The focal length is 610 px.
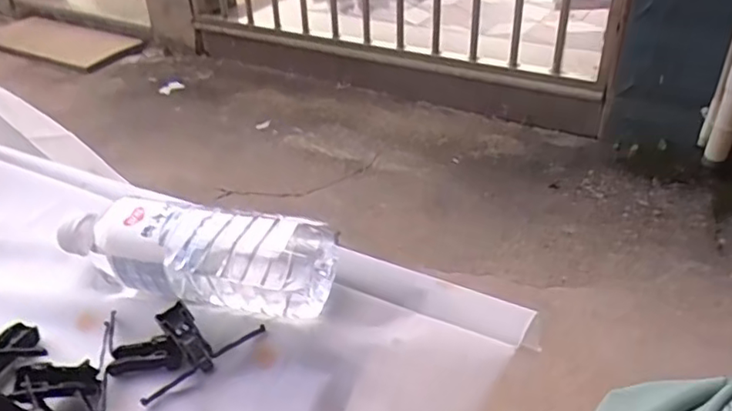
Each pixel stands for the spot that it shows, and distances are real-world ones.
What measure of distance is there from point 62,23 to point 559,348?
2434 millimetres

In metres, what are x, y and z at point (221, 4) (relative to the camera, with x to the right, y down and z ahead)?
(-0.516, -0.719, 2.194)

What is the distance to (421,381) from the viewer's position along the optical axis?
0.37 m

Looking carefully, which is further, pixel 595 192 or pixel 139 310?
pixel 595 192

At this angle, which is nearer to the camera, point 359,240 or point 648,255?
point 648,255

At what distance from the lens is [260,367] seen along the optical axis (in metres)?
0.39

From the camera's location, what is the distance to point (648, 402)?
282 millimetres

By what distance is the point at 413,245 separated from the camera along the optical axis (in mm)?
1378

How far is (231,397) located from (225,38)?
2.03 metres

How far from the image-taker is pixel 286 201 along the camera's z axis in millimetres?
1503

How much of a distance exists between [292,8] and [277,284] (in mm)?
1724

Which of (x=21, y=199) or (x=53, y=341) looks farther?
(x=21, y=199)

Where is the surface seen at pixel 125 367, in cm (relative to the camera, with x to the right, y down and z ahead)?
(-15.4, 10.4, 39.3)

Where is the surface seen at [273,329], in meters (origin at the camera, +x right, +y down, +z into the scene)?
(-0.061, 0.081, 0.404)

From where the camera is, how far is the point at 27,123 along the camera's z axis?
2.530ft

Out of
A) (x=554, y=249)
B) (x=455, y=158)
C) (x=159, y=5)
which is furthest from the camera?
(x=159, y=5)

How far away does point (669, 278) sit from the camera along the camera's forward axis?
118.7 centimetres

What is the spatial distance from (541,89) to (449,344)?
4.361 feet

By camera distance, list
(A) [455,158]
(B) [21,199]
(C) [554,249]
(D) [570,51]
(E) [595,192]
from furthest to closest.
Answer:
(D) [570,51], (A) [455,158], (E) [595,192], (C) [554,249], (B) [21,199]

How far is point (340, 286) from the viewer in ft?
1.45

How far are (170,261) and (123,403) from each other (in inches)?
3.68

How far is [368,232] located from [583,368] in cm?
60.4

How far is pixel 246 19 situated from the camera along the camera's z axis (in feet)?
7.25
